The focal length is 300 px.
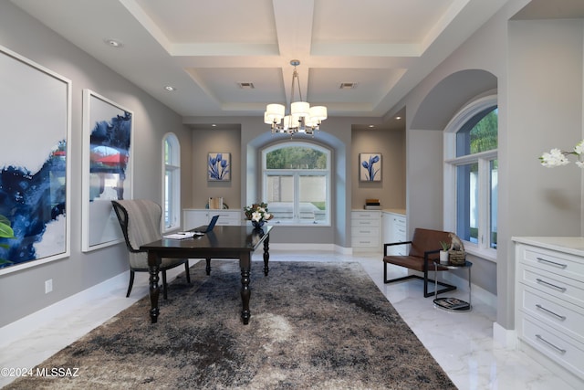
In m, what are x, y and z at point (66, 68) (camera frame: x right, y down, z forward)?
(-2.22, -1.25, 2.92)

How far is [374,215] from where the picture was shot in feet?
20.0

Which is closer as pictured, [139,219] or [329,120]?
[139,219]

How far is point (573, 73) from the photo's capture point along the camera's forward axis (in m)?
2.27

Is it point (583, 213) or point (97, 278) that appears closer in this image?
point (583, 213)

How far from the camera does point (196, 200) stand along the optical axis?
21.2ft

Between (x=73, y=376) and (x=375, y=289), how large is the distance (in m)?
3.01

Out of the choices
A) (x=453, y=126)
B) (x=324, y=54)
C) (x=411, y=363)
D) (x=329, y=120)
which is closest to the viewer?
(x=411, y=363)

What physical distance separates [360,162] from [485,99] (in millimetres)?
3208

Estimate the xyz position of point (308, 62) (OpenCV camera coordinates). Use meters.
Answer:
(0.19, -1.51, 3.38)

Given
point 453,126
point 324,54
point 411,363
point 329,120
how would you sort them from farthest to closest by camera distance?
point 329,120
point 453,126
point 324,54
point 411,363

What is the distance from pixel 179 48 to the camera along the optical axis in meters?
3.24

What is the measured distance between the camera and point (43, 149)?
2.63 m

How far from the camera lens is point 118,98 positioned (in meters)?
3.75

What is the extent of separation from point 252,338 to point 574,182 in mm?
2770

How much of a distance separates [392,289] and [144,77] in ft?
13.7

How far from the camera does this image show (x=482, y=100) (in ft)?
11.0

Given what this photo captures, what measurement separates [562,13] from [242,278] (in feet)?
10.6

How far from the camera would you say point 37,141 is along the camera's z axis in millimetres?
2578

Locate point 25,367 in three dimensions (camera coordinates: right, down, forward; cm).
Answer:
(-180, 117, 201)

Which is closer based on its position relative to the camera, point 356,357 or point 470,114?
point 356,357

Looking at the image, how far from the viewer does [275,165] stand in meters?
6.66

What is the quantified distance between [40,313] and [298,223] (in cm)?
465
